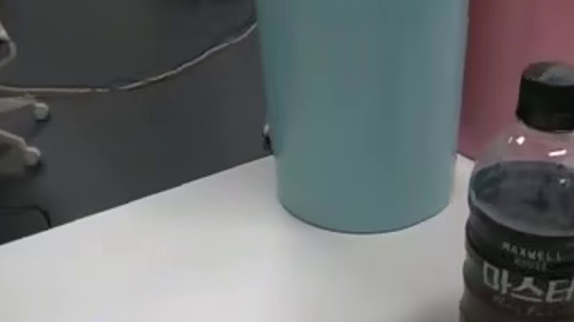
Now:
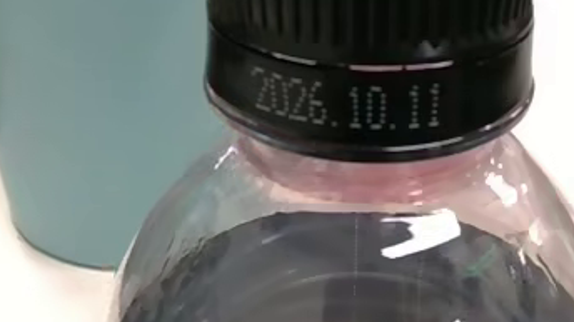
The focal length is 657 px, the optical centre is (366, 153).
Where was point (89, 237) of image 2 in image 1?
[342, 212]
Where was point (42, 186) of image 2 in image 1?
[315, 177]
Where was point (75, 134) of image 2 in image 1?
[344, 141]
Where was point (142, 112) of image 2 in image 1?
[386, 126]
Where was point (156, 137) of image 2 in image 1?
[392, 142]
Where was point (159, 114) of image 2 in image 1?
[396, 127]
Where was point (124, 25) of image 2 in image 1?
[382, 72]
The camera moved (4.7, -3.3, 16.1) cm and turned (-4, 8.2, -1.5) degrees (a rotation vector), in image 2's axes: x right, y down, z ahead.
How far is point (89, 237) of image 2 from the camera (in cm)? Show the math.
Match in image 1: (342, 212)
Lens distortion: small
Without the rotation = (342, 212) rotated by (4, -8.2, 1.5) degrees = (246, 165)
Shift in x = 246 − 89 = 157 px
Pixels from centre = 246 − 366 = -120 px
Depth = (focal length × move right − pixels from centre × move ahead) ÷ shift = (657 × 4.7 − (-120) × 16.1) ÷ 157 = (3087.9 − (-1932)) ÷ 157 = 5019.9 ÷ 157 = 32.0 cm
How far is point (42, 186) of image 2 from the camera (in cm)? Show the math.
Match in image 1: (315, 177)
Lens distortion: small
Without the rotation = (315, 177) rotated by (4, -8.2, 1.5) degrees = (219, 128)
Shift in x = 219 − 42 = 177 px
Pixels from centre = 219 − 366 = -147 px
Depth = (focal length × move right − pixels from centre × move ahead) ÷ shift = (657 × 4.7 − (-147) × 16.1) ÷ 177 = (3087.9 − (-2366.7)) ÷ 177 = 5454.6 ÷ 177 = 30.8 cm
